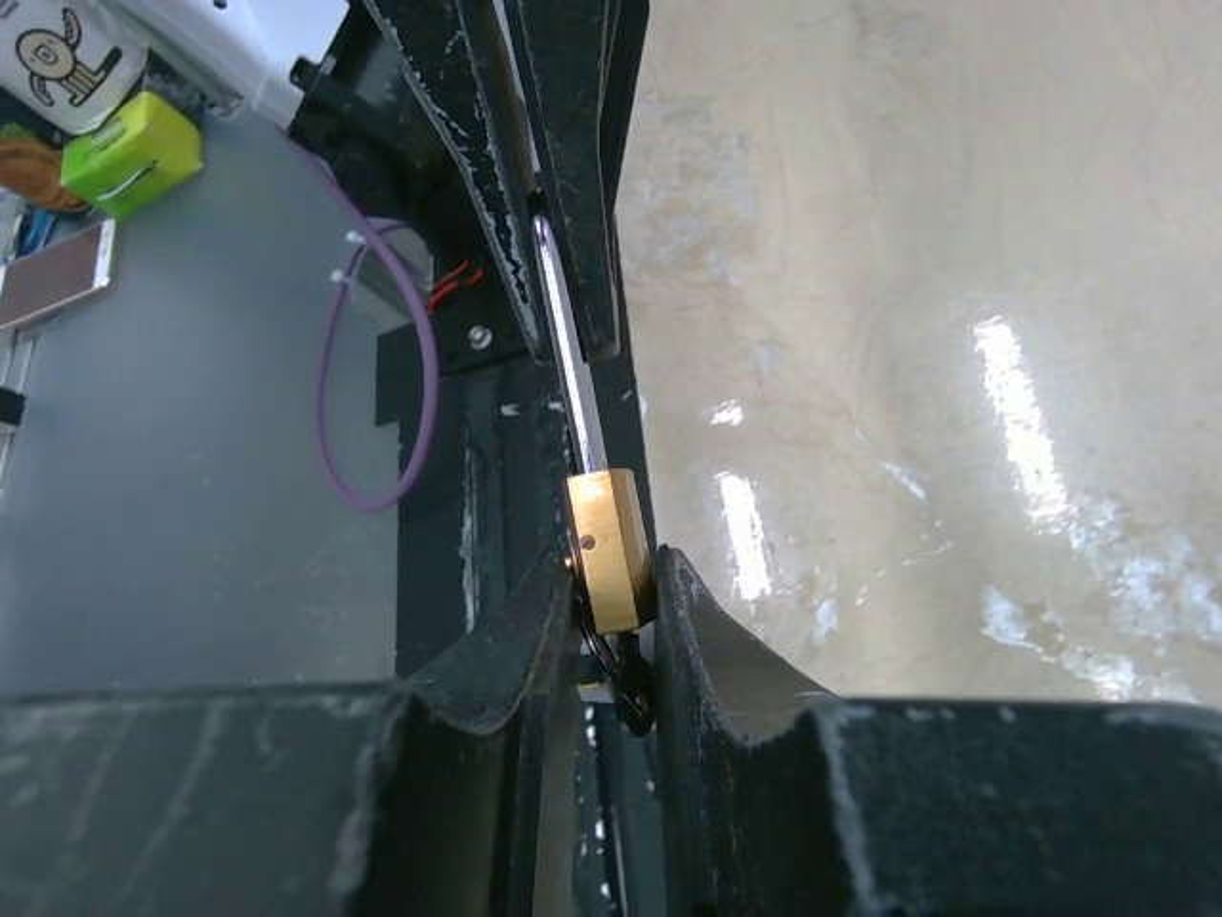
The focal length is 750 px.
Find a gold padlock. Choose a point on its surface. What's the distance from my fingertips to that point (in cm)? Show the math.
Where the fingertips would meet: pixel (619, 560), depth ≈ 14.9 cm
Gold padlock: pixel (611, 547), depth ≈ 12.3 cm
Ahead = object depth - fingertip depth = 12.3 - 14.9 = -2.6 cm
Right of the fingertips ≈ -0.1 cm
Down from the fingertips ≈ -0.5 cm
Straight-line distance = sqrt(ahead^2 + right^2 + down^2) = sqrt((-2.6)^2 + (-0.1)^2 + (-0.5)^2) = 2.6 cm
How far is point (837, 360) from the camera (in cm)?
35.8
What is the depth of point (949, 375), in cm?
33.4
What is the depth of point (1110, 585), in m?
0.283
